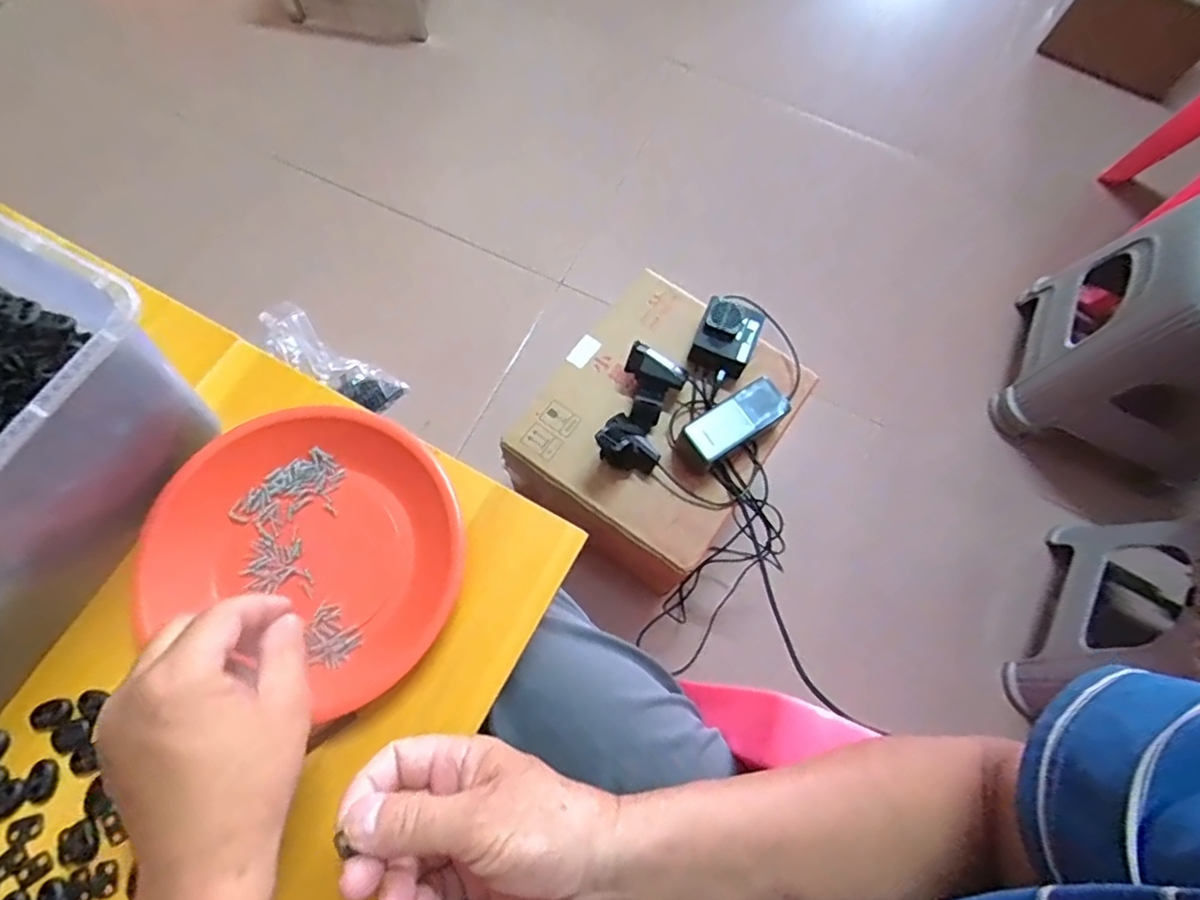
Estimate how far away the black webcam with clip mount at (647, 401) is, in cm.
71.2
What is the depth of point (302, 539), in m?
0.372
